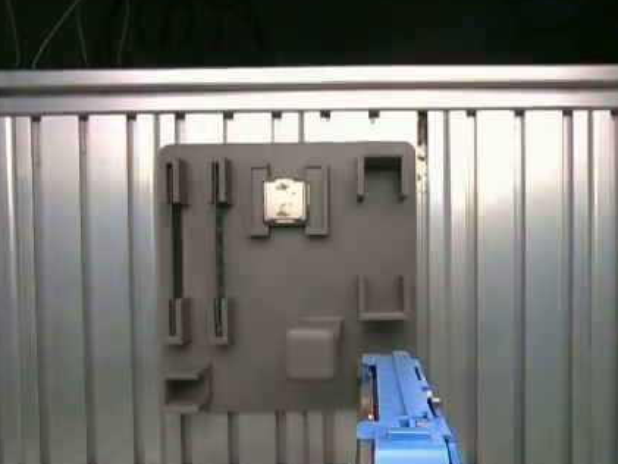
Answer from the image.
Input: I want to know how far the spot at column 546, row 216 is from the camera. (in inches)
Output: 18.3
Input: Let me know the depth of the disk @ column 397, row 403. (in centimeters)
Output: 18.1
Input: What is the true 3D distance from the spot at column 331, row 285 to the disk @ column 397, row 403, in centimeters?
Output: 28.8
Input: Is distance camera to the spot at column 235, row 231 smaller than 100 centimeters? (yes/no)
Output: Yes.
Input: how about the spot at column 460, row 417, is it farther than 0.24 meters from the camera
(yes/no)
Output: Yes.
